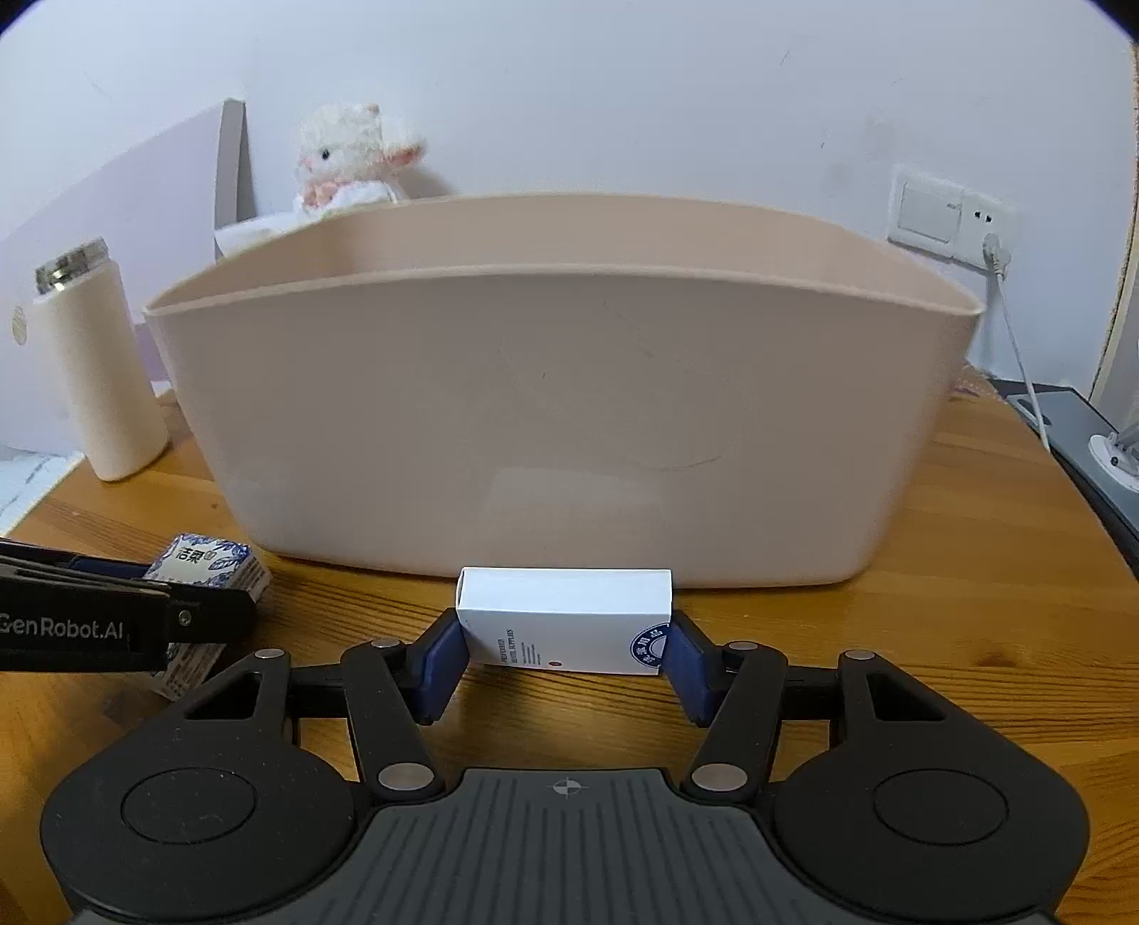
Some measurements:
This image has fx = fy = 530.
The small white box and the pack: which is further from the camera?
the pack
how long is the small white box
2.0 inches
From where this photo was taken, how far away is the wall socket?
15.4 inches
